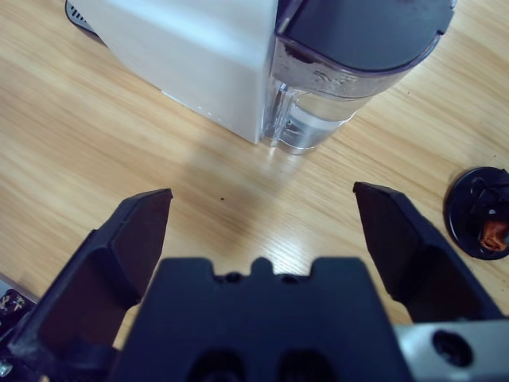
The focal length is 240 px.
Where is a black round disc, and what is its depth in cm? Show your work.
Location: (477, 210)
Edges: (476, 168), (476, 257)
Span in the image = 257 − 168 = 89 px
Actual span ≈ 10.5 cm
Distance from the camera = focal length × actual span / span in the image = 240 × 10.5 / 89 = 28.3 cm
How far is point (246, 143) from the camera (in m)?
0.274
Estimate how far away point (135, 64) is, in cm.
23.5
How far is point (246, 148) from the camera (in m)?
0.274
